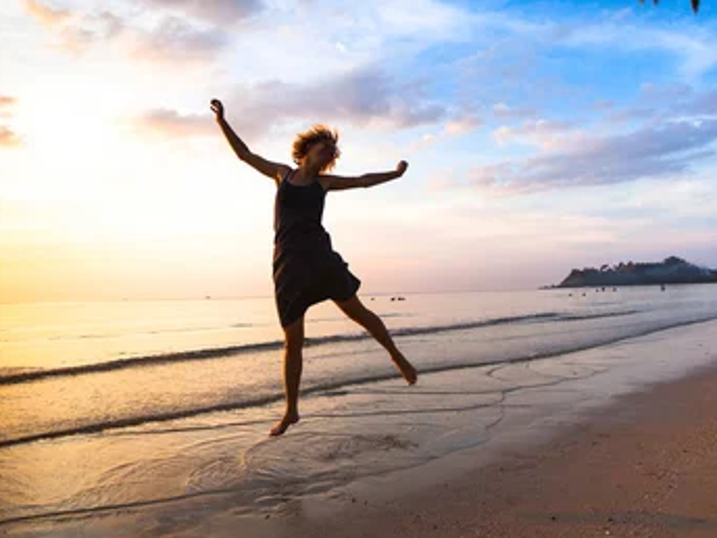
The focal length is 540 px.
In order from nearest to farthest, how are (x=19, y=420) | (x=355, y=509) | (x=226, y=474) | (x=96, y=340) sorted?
(x=355, y=509)
(x=226, y=474)
(x=19, y=420)
(x=96, y=340)

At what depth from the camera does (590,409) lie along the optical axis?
259 inches

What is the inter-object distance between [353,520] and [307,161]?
9.01 feet

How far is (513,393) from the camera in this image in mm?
7872

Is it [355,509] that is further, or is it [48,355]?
[48,355]

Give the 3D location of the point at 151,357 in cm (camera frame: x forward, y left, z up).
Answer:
(1582, 609, -254)

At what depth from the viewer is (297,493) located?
3.97 metres

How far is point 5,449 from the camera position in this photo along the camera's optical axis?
5.63m

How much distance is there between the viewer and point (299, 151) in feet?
15.8

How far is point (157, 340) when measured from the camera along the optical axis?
22.7 m

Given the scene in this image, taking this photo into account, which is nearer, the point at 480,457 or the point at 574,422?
the point at 480,457

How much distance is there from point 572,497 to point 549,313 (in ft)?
108

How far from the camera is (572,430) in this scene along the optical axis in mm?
5556

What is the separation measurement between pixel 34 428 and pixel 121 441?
1.72 metres

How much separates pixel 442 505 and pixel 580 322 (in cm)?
2385

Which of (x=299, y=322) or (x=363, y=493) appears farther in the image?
(x=299, y=322)

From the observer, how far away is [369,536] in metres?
3.12

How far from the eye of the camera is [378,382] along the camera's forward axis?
936 cm

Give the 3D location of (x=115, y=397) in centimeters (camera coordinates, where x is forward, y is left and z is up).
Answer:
(900, 404, -209)

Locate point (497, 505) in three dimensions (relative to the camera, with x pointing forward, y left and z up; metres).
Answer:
(3.53, -0.83, -1.42)

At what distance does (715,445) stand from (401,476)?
7.97 feet

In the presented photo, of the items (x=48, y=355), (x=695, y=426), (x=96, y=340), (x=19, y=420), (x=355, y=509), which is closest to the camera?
(x=355, y=509)

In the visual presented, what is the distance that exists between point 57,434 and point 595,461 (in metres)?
5.54
